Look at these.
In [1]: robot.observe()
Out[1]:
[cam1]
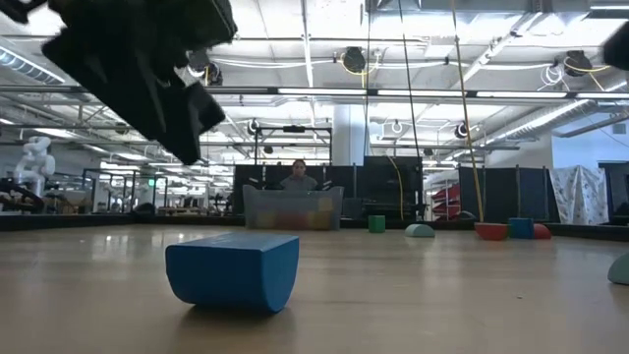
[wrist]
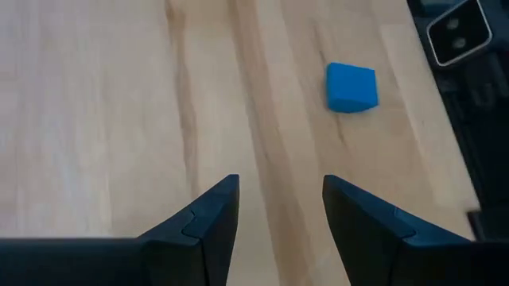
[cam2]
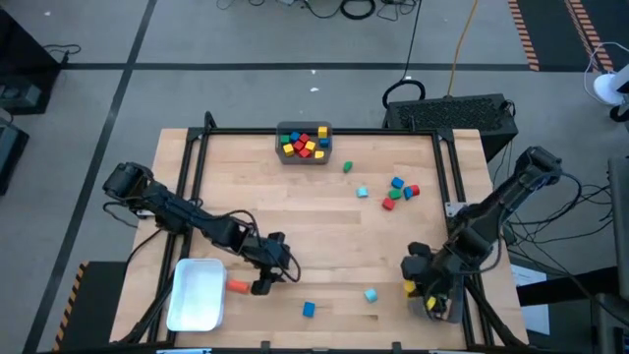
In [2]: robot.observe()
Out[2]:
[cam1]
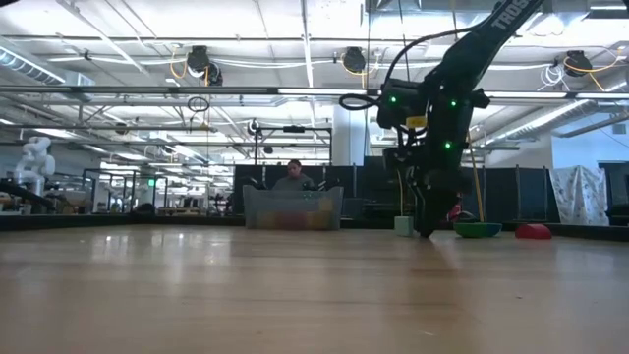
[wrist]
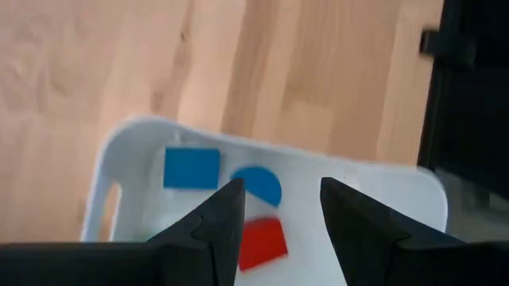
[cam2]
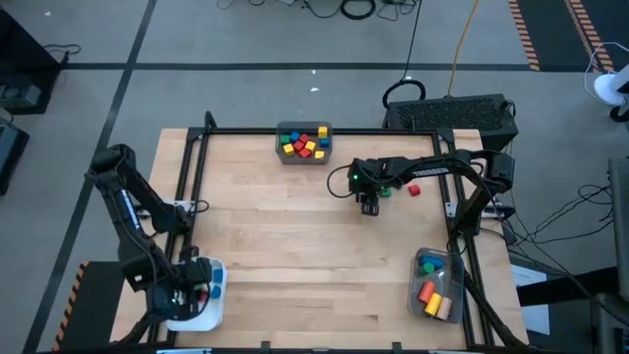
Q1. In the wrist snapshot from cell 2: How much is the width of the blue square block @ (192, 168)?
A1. 4.0 cm

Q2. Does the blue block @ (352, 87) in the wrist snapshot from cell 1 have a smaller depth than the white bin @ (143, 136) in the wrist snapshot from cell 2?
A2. no

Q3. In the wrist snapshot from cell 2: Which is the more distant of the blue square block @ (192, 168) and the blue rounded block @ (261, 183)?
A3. the blue rounded block

